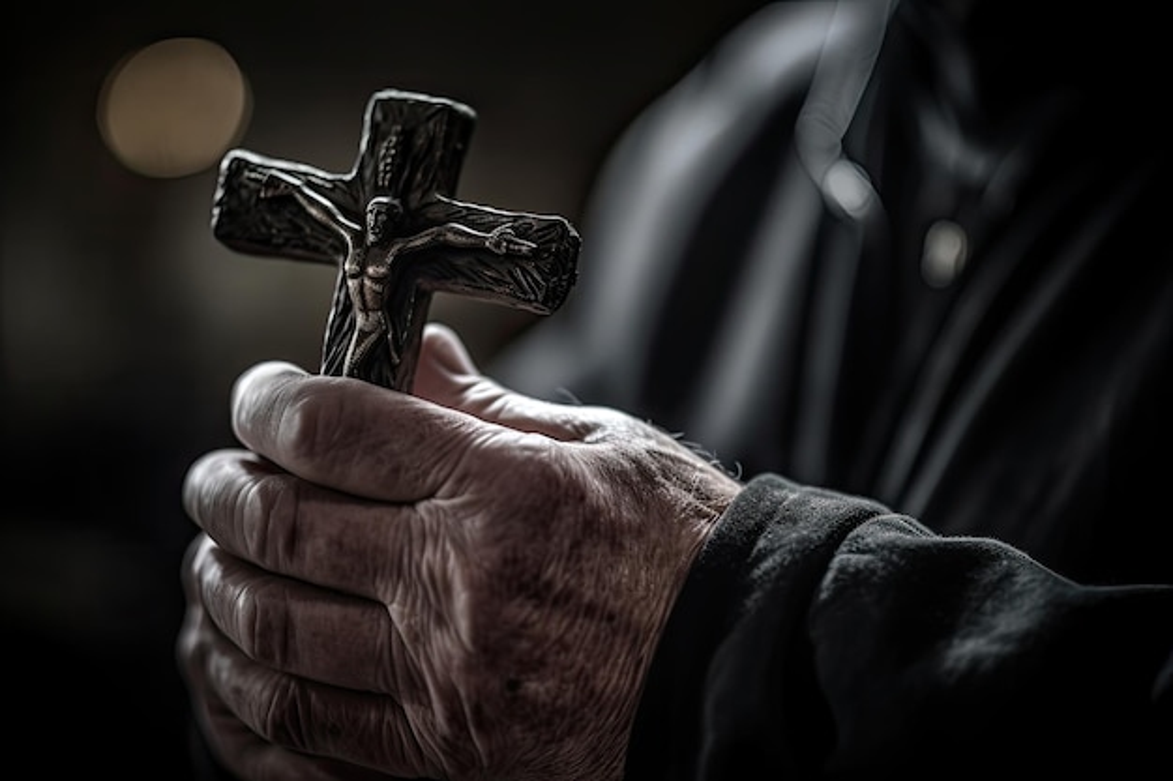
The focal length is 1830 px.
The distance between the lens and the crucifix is 38cm.
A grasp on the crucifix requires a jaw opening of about 8cm.
